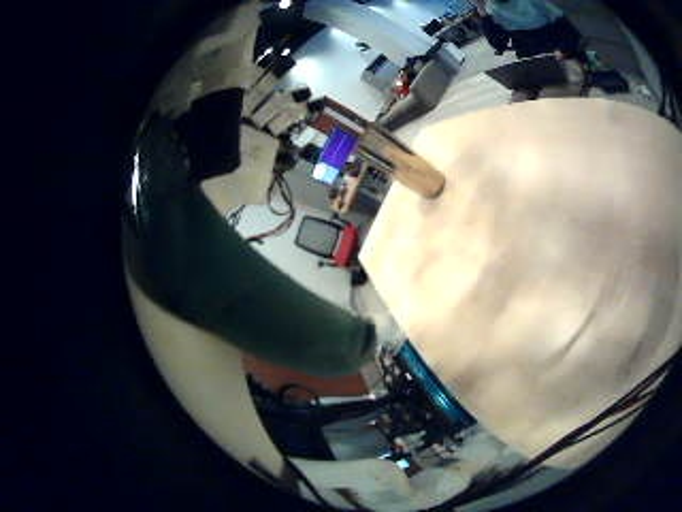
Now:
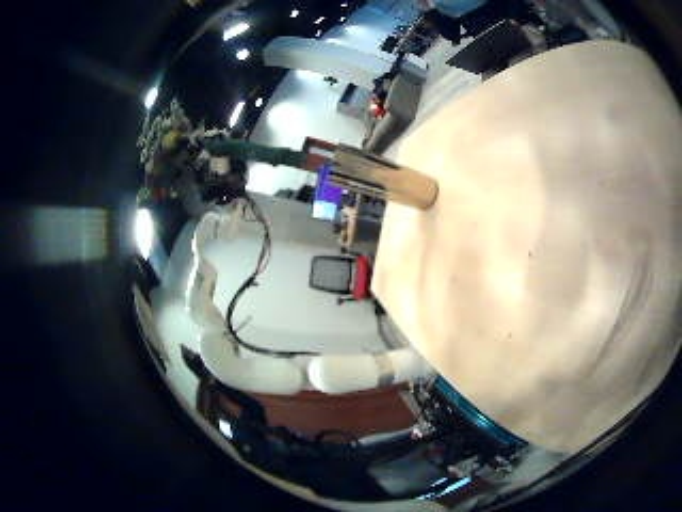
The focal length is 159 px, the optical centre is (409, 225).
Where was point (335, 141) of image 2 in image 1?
[351, 108]
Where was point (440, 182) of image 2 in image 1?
[448, 177]
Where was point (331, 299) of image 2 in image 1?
[313, 261]
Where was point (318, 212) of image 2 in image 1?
[318, 173]
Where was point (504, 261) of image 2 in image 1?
[486, 258]
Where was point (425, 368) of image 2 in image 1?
[395, 336]
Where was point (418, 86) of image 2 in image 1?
[449, 76]
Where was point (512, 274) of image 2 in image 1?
[490, 269]
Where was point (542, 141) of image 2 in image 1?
[545, 173]
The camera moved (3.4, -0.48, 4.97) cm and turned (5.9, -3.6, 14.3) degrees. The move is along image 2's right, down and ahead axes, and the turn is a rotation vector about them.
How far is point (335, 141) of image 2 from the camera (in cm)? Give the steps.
In image 1: (351, 108)
Lens distortion: too large to triangulate
Depth by eye ≈ 344.9 cm
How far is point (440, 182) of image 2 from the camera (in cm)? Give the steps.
In image 1: (448, 177)
Lens distortion: small
With the camera's turn undone = (448, 177) rotated by (-5.9, 3.6, -14.3) degrees = (446, 184)
Shift in x = 446 − 440 = 6 px, too small to triangulate
Depth by eye ≈ 43.8 cm
